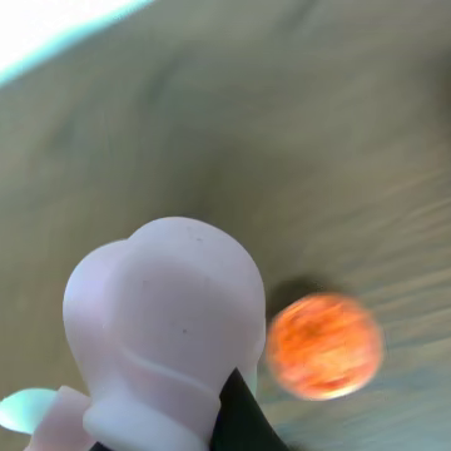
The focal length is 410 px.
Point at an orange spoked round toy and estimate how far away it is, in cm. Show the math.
Position in the image: (323, 340)
Opposite edges: (300, 299), (347, 393)
Size in the image = sqrt((347 - 300)^2 + (393 - 299)^2) = 105 px
Actual size: about 5.1 cm
Distance from the camera = focal length * actual size / size in the image = 410 * 5.1 / 105 = 19.9 cm
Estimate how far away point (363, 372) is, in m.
0.203
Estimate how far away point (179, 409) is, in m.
0.073
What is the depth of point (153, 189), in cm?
29.0
